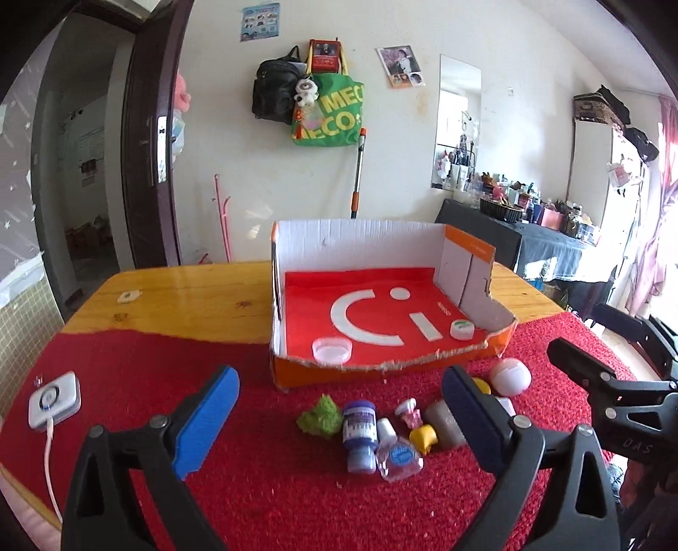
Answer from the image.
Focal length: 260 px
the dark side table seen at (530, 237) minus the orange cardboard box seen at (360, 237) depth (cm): 41
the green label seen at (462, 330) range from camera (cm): 30
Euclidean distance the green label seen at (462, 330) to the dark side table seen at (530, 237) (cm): 84
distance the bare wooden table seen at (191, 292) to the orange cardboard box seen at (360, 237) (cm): 30
